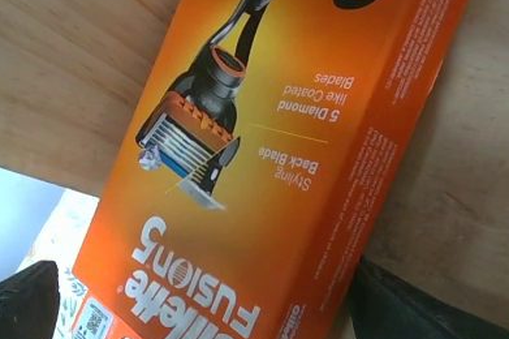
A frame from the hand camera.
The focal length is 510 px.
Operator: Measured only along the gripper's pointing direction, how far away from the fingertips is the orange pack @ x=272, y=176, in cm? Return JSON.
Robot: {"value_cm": 1.6}
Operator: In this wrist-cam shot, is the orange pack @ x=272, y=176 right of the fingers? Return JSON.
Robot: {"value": true}
